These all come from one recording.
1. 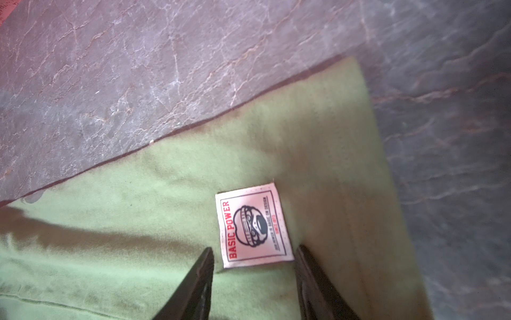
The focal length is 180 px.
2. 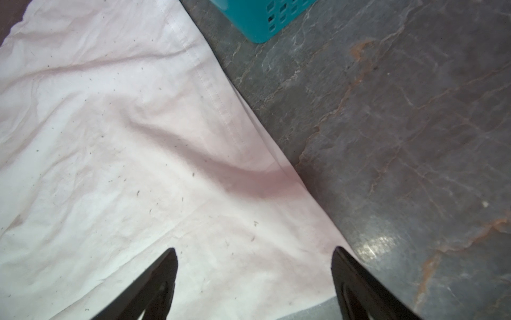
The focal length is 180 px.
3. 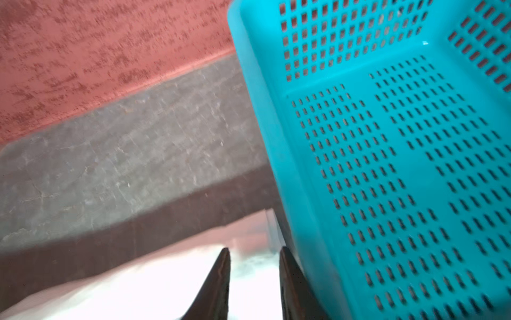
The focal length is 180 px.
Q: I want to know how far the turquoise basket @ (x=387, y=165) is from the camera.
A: 7 inches
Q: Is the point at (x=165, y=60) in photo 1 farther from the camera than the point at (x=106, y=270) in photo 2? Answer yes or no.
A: no
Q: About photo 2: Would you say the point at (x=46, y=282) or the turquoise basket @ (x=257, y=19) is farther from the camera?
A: the point at (x=46, y=282)
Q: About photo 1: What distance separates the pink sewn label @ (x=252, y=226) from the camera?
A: 4 inches
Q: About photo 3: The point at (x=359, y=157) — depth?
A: 7 inches
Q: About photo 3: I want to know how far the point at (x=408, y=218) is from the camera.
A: 6 inches
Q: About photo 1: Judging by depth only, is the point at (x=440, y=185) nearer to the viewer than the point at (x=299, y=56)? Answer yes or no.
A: yes
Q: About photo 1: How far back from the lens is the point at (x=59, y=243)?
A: 7 inches
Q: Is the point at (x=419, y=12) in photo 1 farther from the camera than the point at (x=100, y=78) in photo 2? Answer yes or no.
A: no
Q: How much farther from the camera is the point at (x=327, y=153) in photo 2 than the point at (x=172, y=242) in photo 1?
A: 1 inch
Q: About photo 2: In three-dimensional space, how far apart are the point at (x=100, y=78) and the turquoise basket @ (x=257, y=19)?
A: 8 inches
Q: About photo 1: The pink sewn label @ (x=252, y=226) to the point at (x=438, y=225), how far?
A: 3 inches
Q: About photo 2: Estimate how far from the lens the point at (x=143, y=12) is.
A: 8 inches
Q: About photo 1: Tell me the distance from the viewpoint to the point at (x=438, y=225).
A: 3 inches
